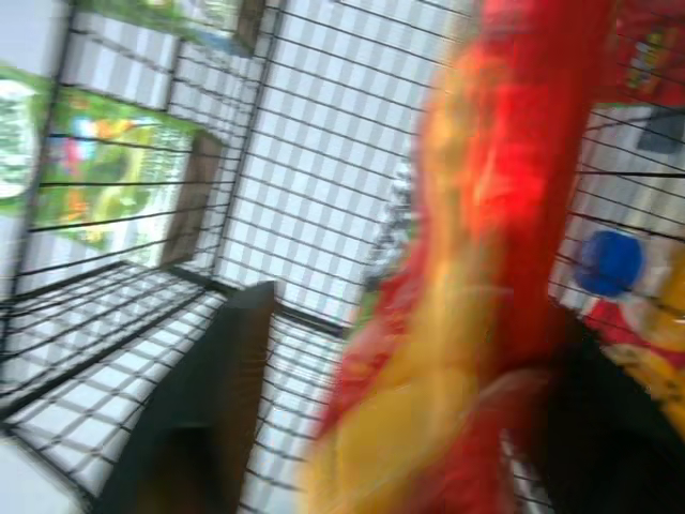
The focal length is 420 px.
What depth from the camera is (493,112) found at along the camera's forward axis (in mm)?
68

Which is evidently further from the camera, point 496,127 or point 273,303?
point 273,303

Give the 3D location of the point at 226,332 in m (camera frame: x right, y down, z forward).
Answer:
(-0.022, 0.014, 0.078)

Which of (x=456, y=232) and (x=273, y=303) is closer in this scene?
(x=456, y=232)

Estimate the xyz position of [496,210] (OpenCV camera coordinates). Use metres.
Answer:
(0.024, -0.007, 0.067)

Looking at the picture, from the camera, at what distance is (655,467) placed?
0.059 meters

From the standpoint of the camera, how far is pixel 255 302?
0.091 metres

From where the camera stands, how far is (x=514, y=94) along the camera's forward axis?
0.218 ft

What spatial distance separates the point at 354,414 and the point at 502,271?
0.033 meters

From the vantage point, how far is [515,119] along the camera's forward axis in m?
0.066

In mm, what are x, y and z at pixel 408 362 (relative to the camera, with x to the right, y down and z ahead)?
(10, 17, 68)

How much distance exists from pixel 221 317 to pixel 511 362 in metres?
0.054

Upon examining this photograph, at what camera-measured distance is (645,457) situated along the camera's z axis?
0.060 m

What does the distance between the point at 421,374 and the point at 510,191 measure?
32mm

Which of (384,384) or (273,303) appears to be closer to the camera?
(384,384)

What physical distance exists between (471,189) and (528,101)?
16 mm

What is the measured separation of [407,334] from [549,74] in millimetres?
47

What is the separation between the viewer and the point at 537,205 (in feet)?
0.211

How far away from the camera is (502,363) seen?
0.214 ft

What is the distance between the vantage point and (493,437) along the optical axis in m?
0.062

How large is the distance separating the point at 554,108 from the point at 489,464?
0.054 m
